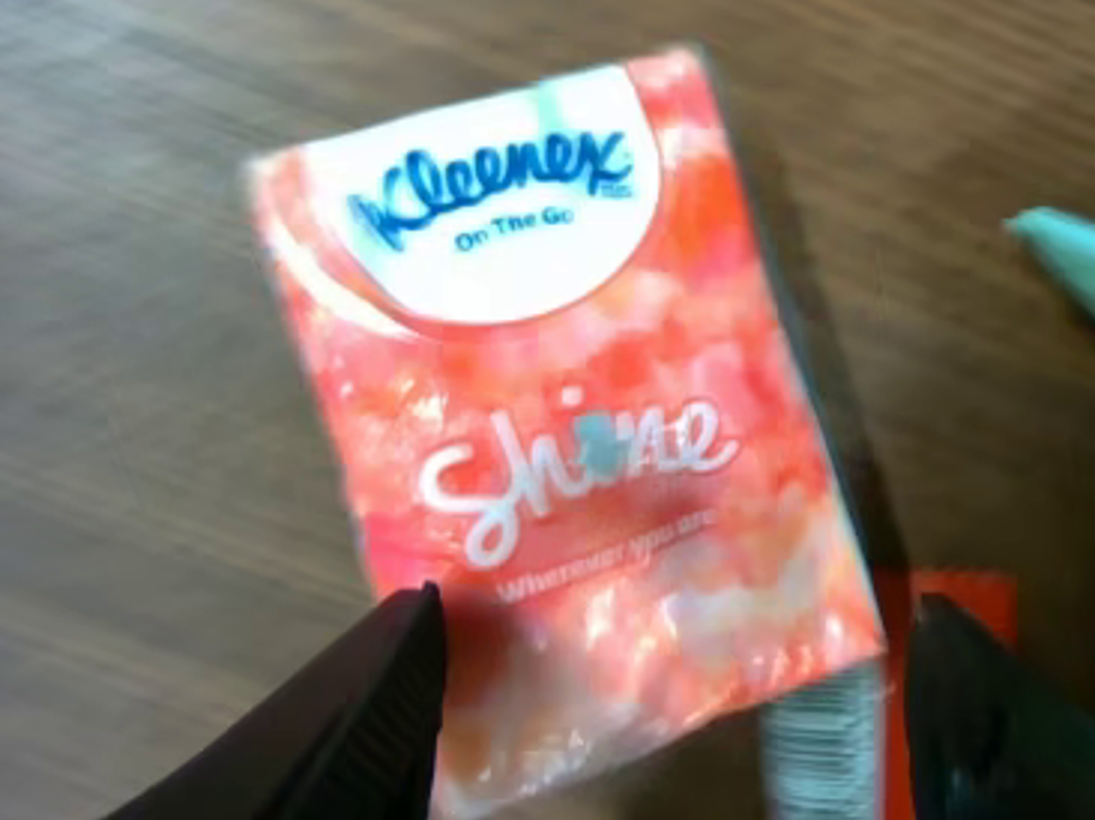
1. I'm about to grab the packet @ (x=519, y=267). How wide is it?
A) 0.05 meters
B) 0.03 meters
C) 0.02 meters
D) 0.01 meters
A) 0.05 meters
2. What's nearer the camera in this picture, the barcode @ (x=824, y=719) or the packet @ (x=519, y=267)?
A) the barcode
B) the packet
B) the packet
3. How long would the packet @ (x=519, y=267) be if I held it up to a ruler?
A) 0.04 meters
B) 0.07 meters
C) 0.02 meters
B) 0.07 meters
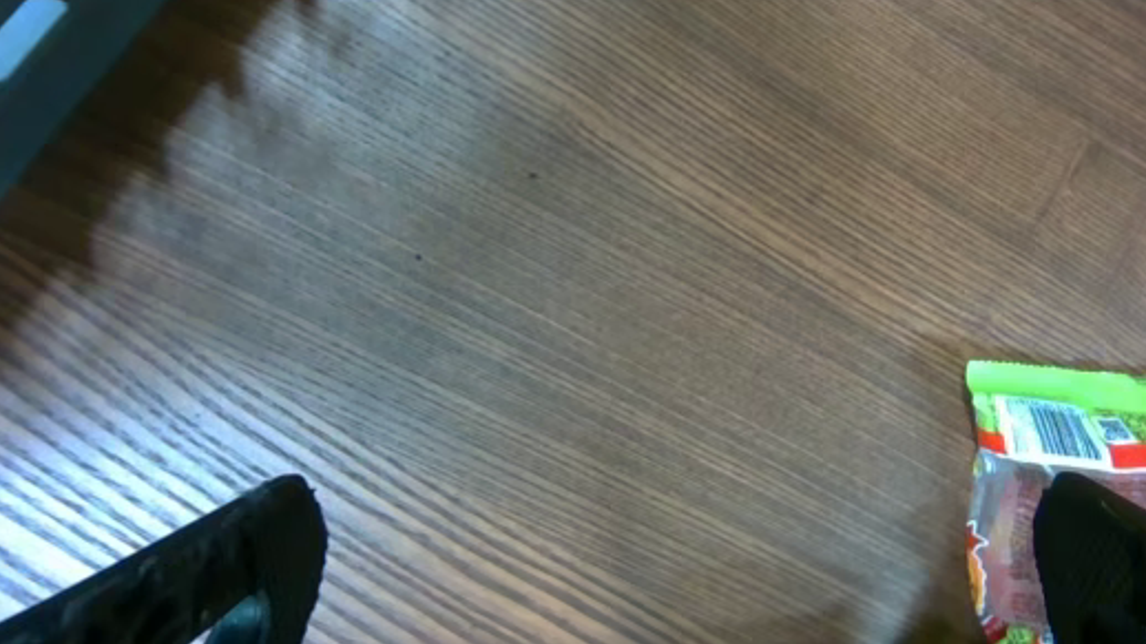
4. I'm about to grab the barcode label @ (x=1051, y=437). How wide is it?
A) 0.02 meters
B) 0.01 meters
A) 0.02 meters
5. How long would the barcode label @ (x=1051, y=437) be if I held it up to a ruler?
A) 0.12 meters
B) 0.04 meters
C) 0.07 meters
B) 0.04 meters
